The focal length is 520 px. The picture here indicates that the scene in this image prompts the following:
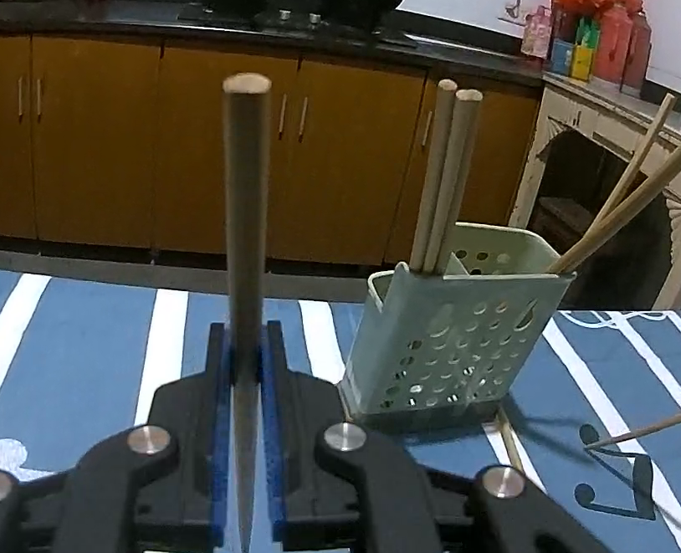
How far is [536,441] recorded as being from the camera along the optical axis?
38.3 centimetres

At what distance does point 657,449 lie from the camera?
38.9cm

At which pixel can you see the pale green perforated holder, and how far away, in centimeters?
(447, 338), 32.1 centimeters

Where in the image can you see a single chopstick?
[244,204]

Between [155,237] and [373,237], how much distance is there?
2.273 ft

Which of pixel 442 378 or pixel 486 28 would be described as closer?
pixel 442 378

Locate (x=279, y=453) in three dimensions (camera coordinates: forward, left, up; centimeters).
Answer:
(8.1, 0.9, -2.9)

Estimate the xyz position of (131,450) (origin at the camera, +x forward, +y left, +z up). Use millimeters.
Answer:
(73, 32, -28)

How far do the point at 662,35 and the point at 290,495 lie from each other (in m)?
2.367

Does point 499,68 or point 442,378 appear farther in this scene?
point 499,68

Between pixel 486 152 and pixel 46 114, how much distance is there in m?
1.332

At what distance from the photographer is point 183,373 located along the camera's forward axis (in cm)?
37.0

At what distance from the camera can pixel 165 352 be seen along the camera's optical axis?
0.383 meters

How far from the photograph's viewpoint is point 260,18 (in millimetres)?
1372

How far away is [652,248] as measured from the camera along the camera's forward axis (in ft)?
4.474

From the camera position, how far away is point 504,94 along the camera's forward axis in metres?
1.462

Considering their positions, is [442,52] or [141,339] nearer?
[141,339]

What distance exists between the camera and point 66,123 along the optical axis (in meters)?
1.239

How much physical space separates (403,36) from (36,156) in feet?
4.222
